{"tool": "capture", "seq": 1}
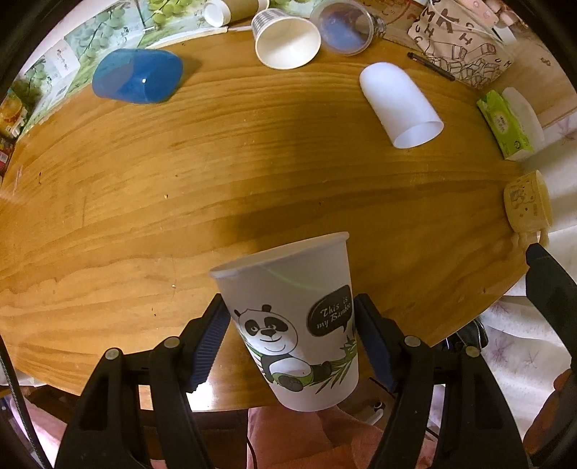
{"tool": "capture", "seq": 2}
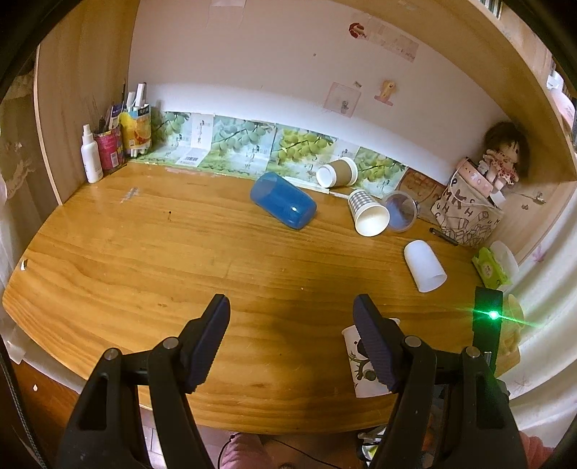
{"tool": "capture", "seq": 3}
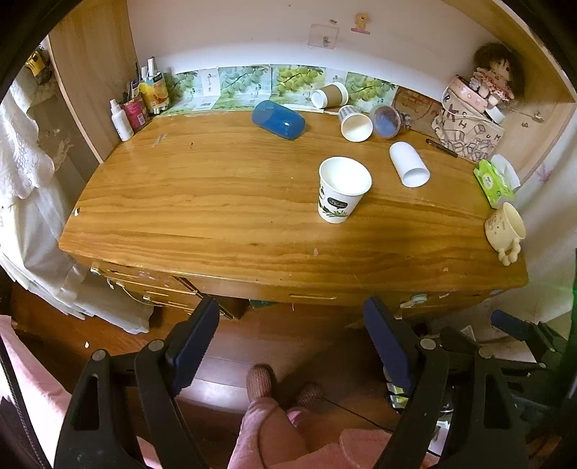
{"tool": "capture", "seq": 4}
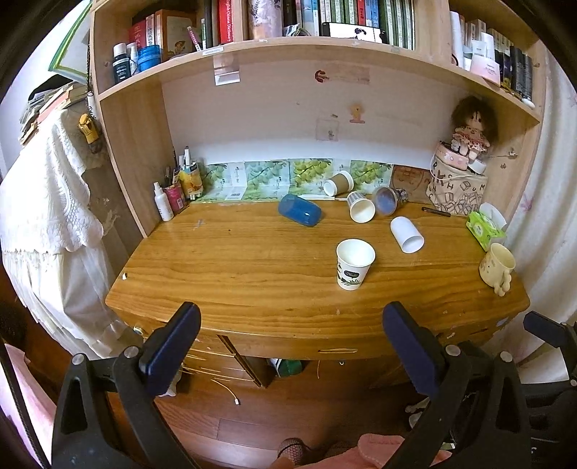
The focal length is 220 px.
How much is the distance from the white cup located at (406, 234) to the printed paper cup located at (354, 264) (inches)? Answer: 7
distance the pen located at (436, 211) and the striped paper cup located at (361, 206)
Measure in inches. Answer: 12
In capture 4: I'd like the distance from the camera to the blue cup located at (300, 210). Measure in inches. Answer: 23
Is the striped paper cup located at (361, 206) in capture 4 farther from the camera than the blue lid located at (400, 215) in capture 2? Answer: yep
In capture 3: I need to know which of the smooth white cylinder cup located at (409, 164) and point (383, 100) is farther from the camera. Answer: point (383, 100)
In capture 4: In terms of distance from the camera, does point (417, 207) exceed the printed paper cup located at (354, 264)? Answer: yep
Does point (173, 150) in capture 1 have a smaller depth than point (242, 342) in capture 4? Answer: yep
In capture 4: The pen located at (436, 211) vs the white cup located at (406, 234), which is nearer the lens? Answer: white cup
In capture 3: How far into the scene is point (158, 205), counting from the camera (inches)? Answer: 14
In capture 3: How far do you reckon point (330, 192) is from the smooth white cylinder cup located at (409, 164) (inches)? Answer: 8
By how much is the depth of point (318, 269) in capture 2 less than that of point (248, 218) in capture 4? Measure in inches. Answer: 12
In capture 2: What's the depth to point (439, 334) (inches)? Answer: 12
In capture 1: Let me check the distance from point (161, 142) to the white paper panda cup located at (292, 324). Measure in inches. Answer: 8
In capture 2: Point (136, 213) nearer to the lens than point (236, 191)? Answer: yep
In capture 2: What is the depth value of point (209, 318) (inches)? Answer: 4
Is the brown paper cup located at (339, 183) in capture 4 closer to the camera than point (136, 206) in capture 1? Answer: nope
